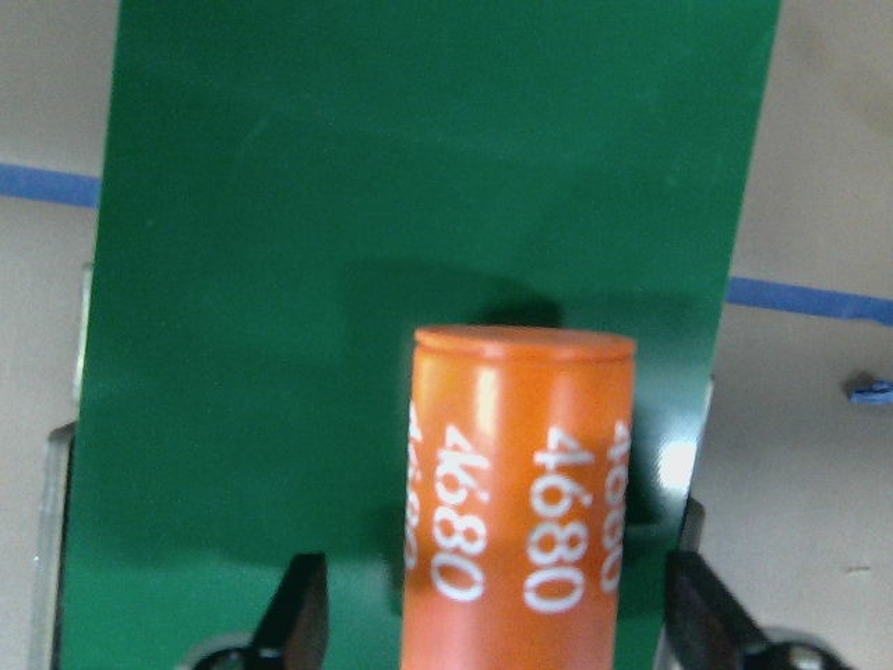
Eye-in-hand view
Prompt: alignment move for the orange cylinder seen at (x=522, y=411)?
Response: right by 0 cm, then up by 5 cm

